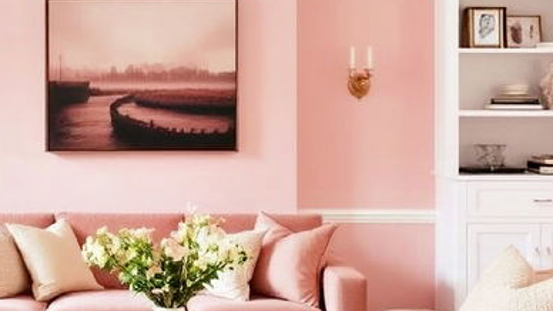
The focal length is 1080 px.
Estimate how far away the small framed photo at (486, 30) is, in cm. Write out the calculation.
Edges: (461, 27), (506, 27)
Actual size ≈ 24.1 cm
Apparent size = 506 - 461 = 45 px
Depth = focal length × actual size / apparent size = 1080 × 24.1 / 45 = 578.4 cm
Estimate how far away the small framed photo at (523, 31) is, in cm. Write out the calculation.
Edges: (505, 31), (542, 31)
Actual size ≈ 20.0 cm
Apparent size = 542 - 505 = 37 px
Depth = focal length × actual size / apparent size = 1080 × 20.0 / 37 = 583.8 cm
